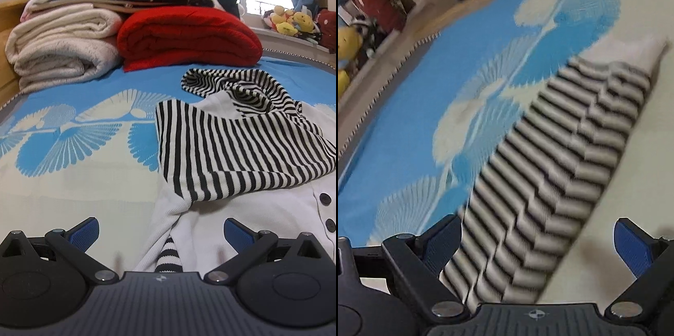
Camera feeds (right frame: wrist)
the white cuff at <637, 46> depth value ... 0.282m
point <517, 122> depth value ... 0.349m
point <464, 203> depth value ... 0.350m
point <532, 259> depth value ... 0.236m
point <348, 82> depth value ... 1.191m
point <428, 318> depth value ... 0.058m
